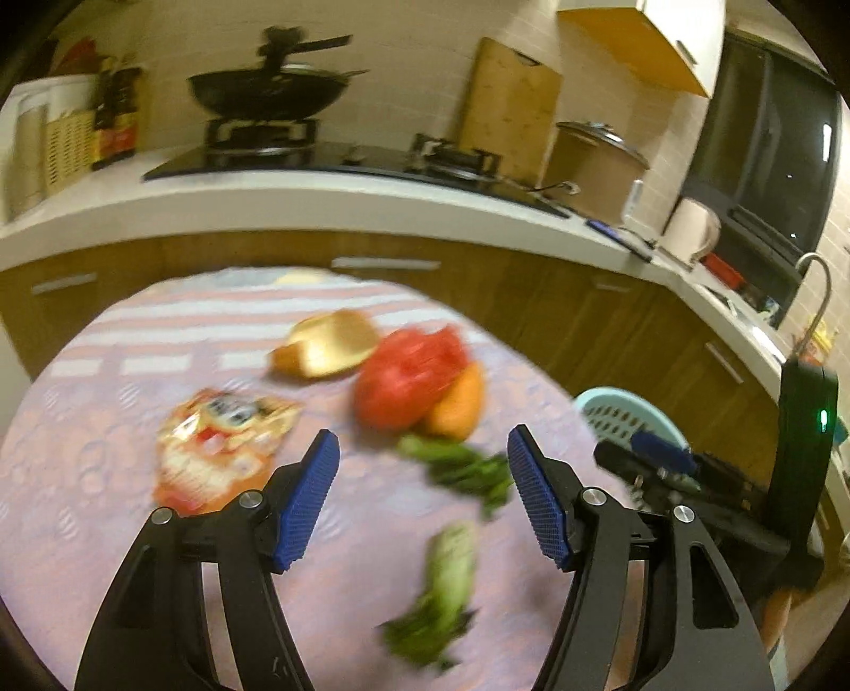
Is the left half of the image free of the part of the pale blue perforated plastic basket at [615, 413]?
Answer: Yes.
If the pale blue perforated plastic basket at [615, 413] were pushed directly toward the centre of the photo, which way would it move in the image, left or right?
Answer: Left.
